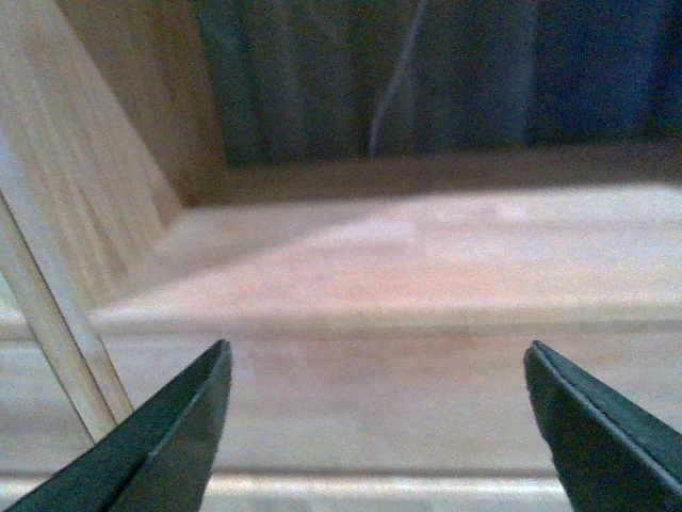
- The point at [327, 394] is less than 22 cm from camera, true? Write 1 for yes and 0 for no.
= 0
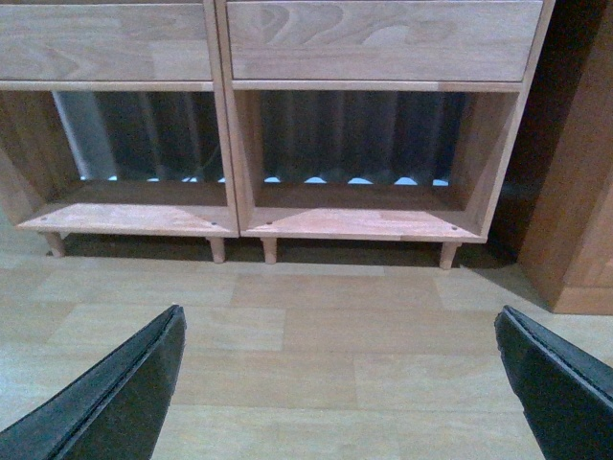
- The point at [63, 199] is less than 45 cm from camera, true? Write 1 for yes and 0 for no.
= 0
